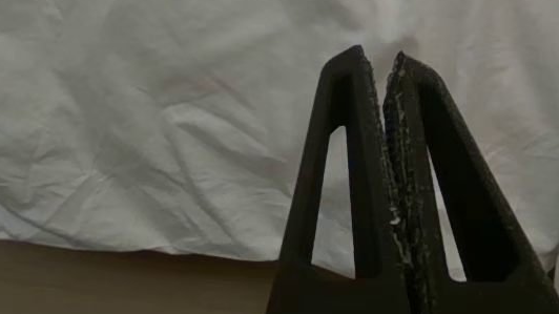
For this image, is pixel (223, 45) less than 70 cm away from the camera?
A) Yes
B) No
A)
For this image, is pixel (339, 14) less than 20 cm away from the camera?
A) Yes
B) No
B)
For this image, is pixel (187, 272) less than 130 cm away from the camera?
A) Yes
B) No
A)
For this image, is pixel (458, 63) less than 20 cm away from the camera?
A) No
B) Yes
A)
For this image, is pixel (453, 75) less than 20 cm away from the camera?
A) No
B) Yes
A)
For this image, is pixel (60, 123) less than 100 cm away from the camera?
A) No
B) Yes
B)
